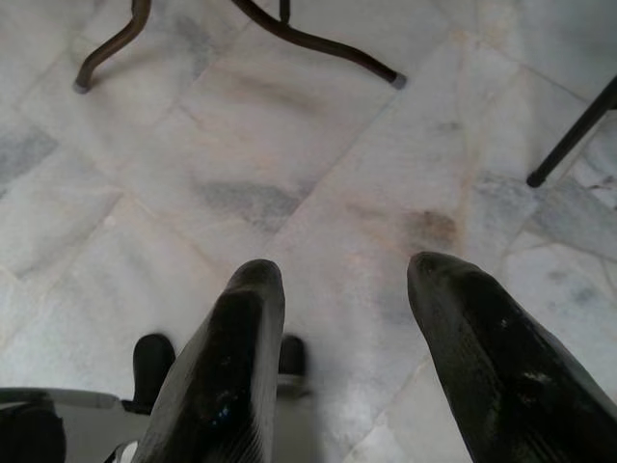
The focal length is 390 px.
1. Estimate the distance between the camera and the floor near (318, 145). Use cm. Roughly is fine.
71
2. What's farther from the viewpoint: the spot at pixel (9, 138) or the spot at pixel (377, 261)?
spot at pixel (9, 138)
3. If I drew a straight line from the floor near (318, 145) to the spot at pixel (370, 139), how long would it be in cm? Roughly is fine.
9
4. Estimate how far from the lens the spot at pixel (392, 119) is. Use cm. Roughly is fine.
70
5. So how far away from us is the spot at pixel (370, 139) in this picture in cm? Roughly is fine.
70
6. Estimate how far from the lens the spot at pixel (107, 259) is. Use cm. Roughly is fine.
70
